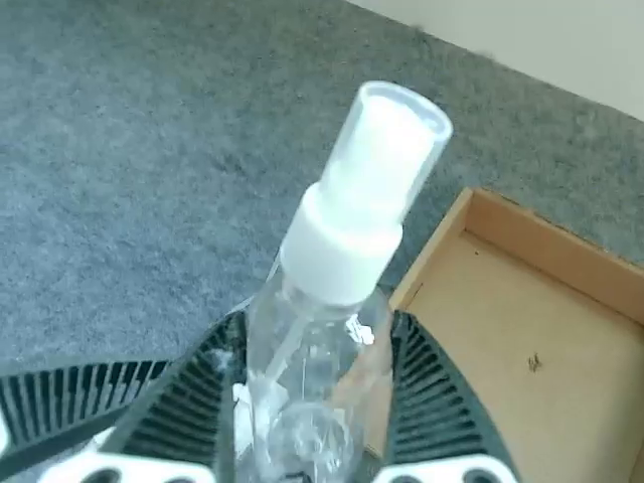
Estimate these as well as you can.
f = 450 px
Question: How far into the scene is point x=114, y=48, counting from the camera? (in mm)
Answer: 372

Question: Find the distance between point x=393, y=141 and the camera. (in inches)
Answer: 3.2

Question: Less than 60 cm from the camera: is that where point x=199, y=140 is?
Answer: Yes

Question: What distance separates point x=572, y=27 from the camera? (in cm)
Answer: 32.0

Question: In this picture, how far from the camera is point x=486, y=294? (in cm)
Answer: 27.5

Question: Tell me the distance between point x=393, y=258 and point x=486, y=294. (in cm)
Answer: 6.0

